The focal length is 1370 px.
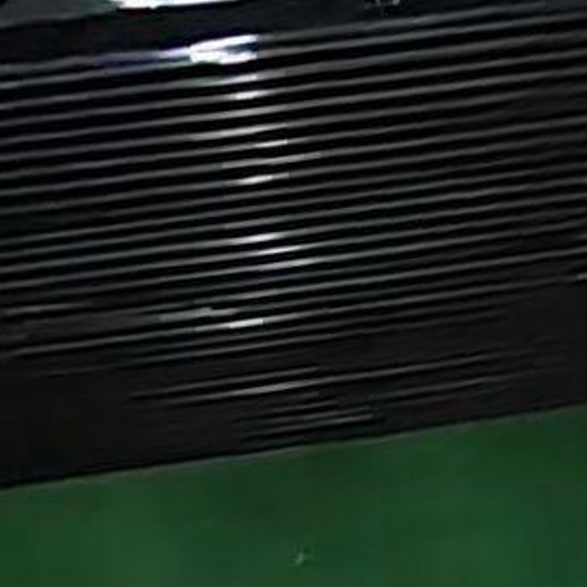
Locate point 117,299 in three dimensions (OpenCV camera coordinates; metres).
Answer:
(-0.047, 0.002, 0.373)

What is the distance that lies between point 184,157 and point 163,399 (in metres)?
0.09

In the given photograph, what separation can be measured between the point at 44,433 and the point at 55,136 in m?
0.11

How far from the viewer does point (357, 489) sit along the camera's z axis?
0.41 metres

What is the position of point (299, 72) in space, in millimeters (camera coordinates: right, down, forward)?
(1, -51, 319)

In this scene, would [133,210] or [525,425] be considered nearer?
[133,210]

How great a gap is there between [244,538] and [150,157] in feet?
0.41

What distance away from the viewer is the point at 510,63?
1.079ft

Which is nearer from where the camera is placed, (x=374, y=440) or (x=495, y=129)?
(x=495, y=129)

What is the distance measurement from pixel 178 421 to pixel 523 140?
13.5 cm

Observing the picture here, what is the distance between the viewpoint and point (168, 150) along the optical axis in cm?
33.4

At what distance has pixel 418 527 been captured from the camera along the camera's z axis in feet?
1.32

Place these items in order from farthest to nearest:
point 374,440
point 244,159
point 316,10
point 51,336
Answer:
point 374,440
point 51,336
point 244,159
point 316,10

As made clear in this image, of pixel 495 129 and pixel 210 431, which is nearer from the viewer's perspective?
pixel 495 129

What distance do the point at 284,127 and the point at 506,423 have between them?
0.14 metres

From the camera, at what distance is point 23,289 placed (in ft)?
1.20

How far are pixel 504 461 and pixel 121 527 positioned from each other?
0.384ft

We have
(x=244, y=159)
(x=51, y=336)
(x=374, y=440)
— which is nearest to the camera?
(x=244, y=159)

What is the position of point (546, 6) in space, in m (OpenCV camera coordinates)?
(0.058, -0.066, 0.315)

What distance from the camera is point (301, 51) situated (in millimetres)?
314

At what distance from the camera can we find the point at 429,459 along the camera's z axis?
0.42m

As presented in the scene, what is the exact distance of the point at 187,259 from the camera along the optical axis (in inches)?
14.50

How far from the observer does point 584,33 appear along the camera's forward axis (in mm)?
324
